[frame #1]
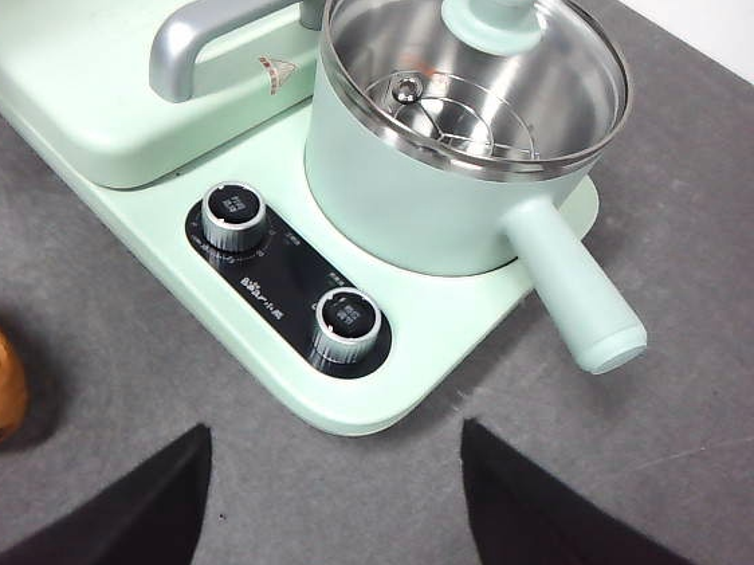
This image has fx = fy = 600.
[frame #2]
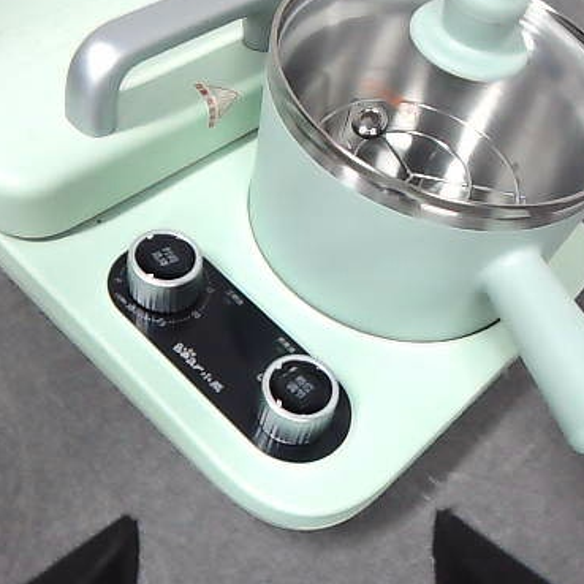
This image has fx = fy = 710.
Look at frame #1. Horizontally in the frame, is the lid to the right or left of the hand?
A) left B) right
B

